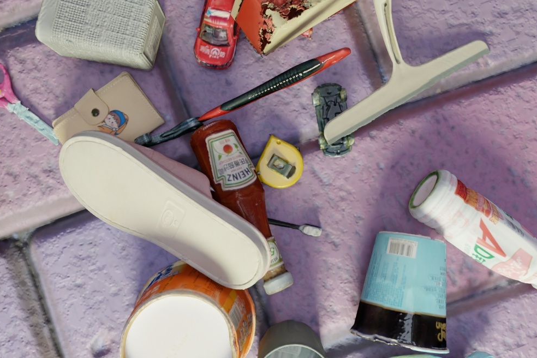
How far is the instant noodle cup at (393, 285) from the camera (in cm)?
57.3
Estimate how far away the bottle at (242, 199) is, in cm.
57.8
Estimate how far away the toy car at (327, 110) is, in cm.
60.9
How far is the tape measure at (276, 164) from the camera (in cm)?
60.8
